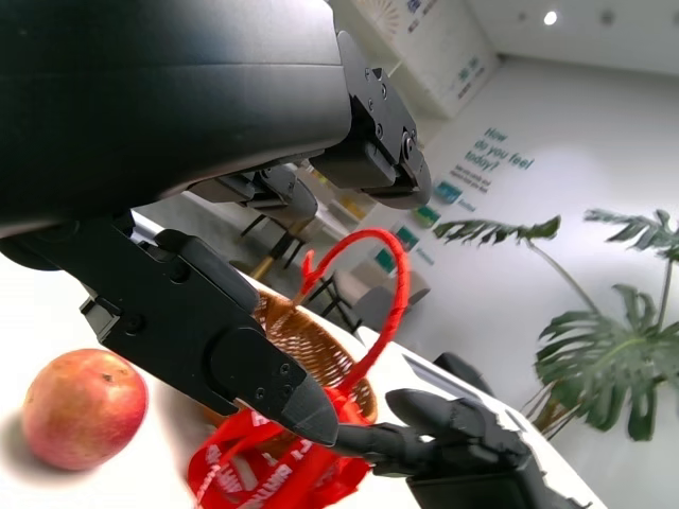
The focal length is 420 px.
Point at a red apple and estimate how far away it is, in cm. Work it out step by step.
Position in the image: (86, 407)
Edges: (42, 370), (122, 449)
Size in pixels = √((122 − 42)² + (449 − 370)²) = 112 px
Actual size ≈ 6.6 cm
Depth = focal length × actual size ÷ size in pixels = 420 × 6.6 ÷ 112 = 24.8 cm
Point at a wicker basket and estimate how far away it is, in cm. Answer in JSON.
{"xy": [308, 340], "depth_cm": 47.5}
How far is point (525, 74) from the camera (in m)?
3.744
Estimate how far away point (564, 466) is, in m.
1.159
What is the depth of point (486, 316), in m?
3.026
